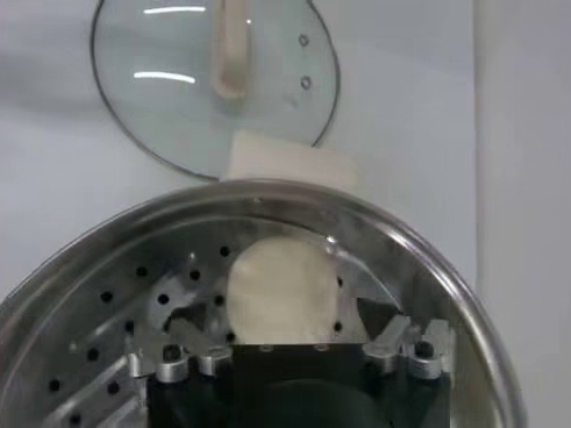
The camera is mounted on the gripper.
(1) Which is at less depth: the point at (376, 20) or the tray at (102, 336)?
Solution: The tray at (102, 336).
(2) What depth would a depth sensor at the camera report for the point at (462, 363) (mm)? Roughly is fine. Write numbers in words.
Solution: Two hundred forty millimetres.
(3) The point at (56, 171) or the point at (84, 312): which one is nearer the camera?
Solution: The point at (84, 312).
(4) Which is at less depth: the point at (213, 286) or the point at (206, 134)?
Solution: The point at (213, 286).
